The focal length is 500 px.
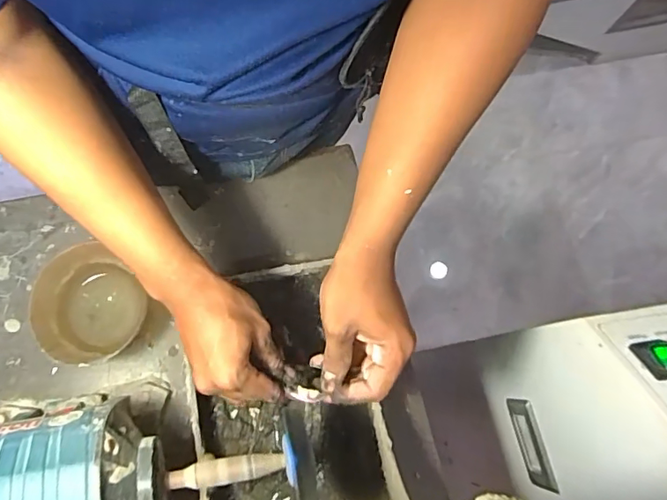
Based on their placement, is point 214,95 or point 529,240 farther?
point 529,240

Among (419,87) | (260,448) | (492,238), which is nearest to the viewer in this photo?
(419,87)

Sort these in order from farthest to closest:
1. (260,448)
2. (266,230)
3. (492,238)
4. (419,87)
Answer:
(492,238), (266,230), (260,448), (419,87)

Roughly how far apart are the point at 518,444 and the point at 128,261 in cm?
61.6

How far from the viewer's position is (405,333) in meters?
0.428

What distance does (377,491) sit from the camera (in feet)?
1.793

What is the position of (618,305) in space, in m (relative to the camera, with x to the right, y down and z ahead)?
(0.689, 0.123, 1.413)

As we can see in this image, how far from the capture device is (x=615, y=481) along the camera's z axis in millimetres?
624

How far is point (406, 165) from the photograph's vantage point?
1.372 feet

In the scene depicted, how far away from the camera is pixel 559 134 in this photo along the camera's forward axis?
1.576 metres

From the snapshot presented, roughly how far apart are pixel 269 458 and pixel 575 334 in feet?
1.226

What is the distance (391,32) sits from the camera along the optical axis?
1.440 ft

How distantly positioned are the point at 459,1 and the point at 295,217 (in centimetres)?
33.0

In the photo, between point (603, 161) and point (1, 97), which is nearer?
point (1, 97)

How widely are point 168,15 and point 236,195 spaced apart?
1.103 ft

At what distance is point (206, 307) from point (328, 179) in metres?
0.288

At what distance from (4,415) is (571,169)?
59.11 inches

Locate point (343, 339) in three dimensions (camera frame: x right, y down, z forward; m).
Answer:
(0.004, 0.072, 0.433)

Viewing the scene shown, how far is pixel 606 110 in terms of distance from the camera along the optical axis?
1.606m

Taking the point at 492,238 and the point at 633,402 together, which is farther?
the point at 492,238

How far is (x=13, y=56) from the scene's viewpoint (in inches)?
12.24

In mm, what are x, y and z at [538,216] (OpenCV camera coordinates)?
(545, -103, 1486)

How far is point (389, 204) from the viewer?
424mm
